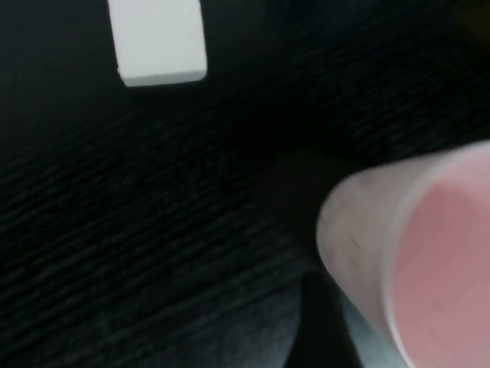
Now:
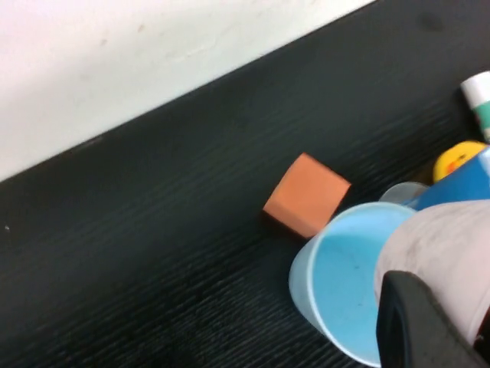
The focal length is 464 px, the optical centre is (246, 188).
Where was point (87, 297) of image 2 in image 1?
out of view
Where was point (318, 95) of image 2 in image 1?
out of view
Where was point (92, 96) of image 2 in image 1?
out of view
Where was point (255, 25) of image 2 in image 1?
out of view
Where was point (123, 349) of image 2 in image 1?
out of view
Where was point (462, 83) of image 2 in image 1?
out of view
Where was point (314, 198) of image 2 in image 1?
out of view
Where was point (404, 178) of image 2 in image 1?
out of view
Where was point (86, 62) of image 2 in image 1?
out of view
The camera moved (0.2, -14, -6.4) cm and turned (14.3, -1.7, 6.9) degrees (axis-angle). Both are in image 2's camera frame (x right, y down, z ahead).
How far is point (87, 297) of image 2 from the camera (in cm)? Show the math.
Match in image 1: out of view, so can't triangulate
Depth ≈ 30.7 cm
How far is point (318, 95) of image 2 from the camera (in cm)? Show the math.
Match in image 1: out of view, so can't triangulate
Depth ≈ 37.2 cm
